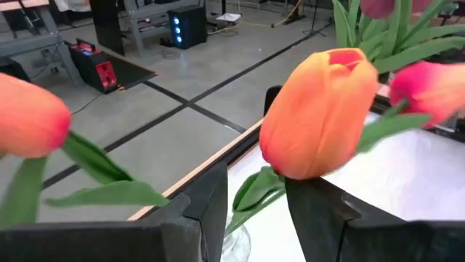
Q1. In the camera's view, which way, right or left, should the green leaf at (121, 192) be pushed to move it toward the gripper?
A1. Right.

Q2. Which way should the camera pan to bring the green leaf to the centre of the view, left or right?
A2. Left.

